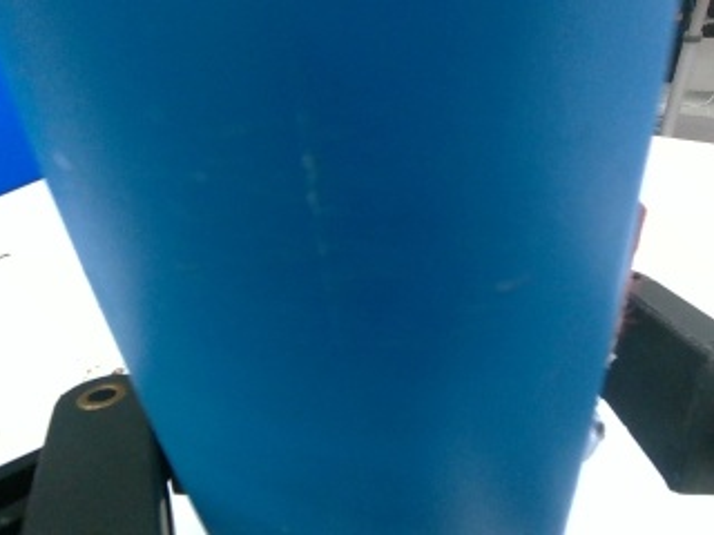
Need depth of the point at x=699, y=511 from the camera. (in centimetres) 11.8
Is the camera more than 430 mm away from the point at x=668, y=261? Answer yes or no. No
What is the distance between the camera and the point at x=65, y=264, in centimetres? 25.8
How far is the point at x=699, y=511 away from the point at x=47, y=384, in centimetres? 21.7
